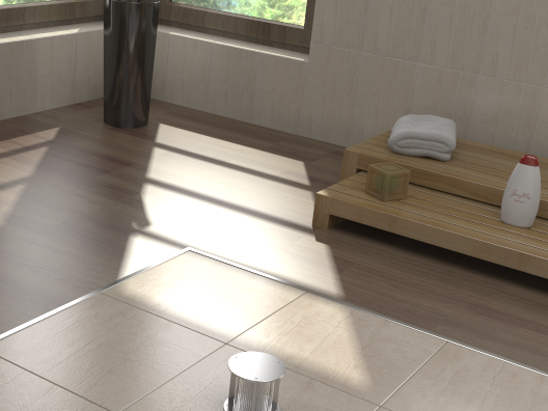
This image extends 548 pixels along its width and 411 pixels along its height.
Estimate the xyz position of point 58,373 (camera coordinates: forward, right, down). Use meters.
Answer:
(2.45, -0.58, 0.45)

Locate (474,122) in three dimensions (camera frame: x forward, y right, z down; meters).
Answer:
(4.47, 0.95, -0.39)

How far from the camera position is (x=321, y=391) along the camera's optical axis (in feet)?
8.27

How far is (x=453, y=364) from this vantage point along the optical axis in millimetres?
2751

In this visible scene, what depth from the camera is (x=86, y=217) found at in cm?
354

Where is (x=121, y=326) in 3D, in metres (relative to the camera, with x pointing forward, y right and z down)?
(2.74, -0.46, 0.36)

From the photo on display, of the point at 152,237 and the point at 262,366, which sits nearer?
the point at 262,366

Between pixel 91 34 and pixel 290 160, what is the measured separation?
1.45 m

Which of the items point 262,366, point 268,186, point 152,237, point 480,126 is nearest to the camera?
point 262,366

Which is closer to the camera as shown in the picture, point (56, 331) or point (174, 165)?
point (56, 331)

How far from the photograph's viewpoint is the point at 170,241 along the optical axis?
3404mm

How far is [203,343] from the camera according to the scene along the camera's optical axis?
2.70m

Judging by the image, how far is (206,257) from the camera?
3.29 m

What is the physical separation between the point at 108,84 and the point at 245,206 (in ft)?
4.27

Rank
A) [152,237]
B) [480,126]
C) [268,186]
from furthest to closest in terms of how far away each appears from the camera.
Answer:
[480,126] > [268,186] > [152,237]

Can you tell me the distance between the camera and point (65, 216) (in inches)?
139

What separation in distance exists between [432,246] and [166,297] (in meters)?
1.19

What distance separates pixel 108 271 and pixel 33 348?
1.90 feet

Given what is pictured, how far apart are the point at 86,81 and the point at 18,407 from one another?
3176mm

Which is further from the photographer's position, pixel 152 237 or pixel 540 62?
pixel 540 62

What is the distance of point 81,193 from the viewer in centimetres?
378

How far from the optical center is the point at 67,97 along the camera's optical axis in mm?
5082

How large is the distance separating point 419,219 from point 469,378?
3.05 ft
